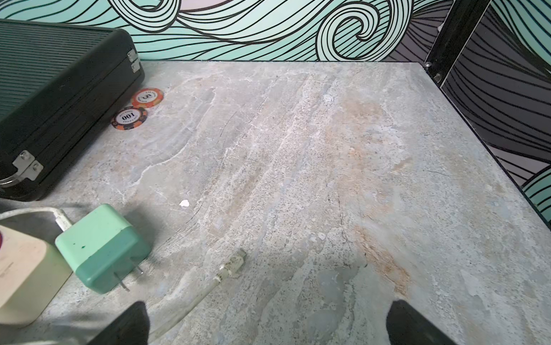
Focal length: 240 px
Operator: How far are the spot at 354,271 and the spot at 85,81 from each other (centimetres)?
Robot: Around 29.9 cm
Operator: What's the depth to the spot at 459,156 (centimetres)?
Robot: Around 28.5 cm
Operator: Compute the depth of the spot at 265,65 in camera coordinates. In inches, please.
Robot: Around 15.3 in
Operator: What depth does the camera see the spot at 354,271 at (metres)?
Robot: Around 0.190 m
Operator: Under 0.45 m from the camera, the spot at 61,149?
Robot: Yes
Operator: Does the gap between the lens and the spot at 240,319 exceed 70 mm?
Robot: Yes
